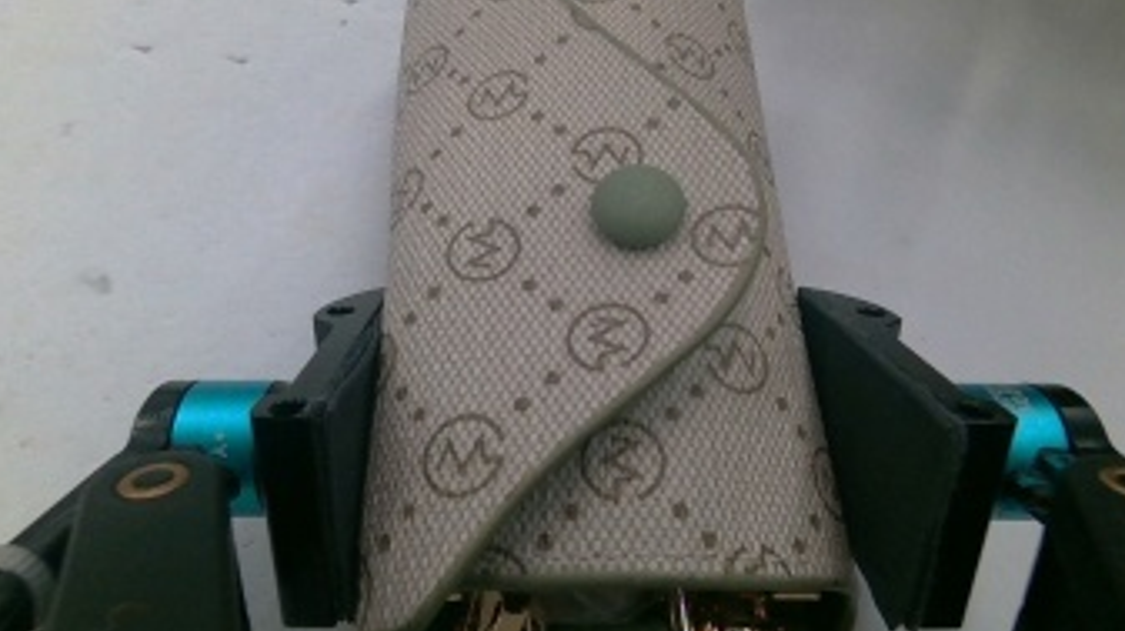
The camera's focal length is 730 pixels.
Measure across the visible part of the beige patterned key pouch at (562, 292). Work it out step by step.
True size ≈ 4.7 cm
Endpoints: (388, 292), (792, 292)
Apparent size = 792 - 388 = 404 px
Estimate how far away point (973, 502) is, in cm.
6.5
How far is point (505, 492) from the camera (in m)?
0.067
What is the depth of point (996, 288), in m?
0.129
